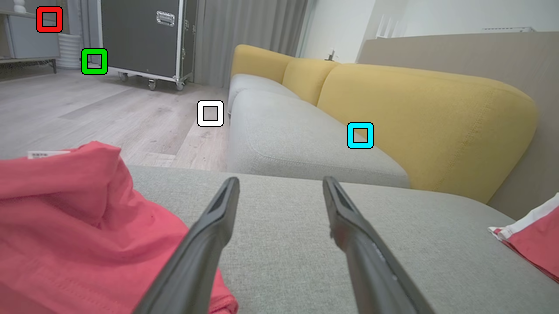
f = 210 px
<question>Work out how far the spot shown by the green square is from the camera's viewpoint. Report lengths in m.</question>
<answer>2.70</answer>
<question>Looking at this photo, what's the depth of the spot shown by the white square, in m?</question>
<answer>1.92</answer>
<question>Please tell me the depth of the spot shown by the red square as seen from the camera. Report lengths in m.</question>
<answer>1.72</answer>
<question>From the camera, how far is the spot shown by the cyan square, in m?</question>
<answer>0.97</answer>
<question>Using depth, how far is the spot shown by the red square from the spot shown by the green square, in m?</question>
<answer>1.08</answer>
